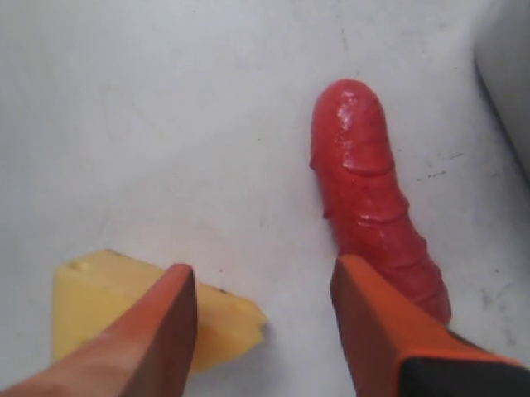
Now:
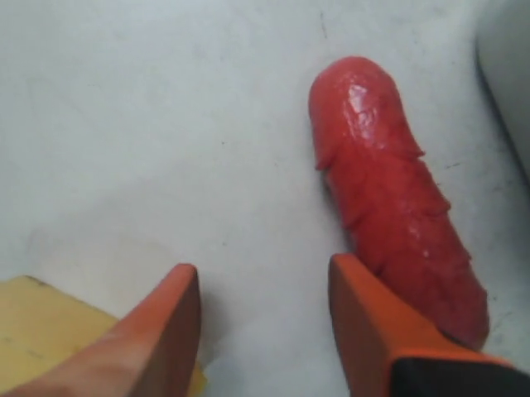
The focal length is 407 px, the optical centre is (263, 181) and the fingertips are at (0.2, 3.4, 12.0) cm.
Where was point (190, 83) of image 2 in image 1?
[231, 89]
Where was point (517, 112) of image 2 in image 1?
[509, 108]
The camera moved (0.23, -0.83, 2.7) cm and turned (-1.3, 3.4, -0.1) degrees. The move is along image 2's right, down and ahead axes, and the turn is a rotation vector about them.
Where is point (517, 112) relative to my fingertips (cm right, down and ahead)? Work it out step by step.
In image 1: (509, 108)
Lens distortion: small
Without the rotation = (509, 108) rotated by (1.3, -3.4, 0.1) degrees = (478, 101)
Disparity in x = 478 - 517 = -39 px
Pixels from centre = 478 - 263 = 215 px
Depth = (focal length * move right - pixels from centre * move ahead) / disparity = (407 * 0.23 - 215 * 2.7) / (-39) = (93.61 - 580.5) / (-39) = -486.89 / (-39) = 12.5 cm
Right of the camera = (x - centre x) * depth / focal length = (517 - 263) * 12.5 / 407 = 7.8 cm
Down from the camera = (y - centre y) * depth / focal length = (112 - 181) * 12.5 / 407 = -2.1 cm
Offset = (right, down, depth) - fingertips = (7.8, -2.1, 12.5) - (0.2, 3.4, 12.0) = (7.6, -5.5, 0.5) cm
Between the fingers? no
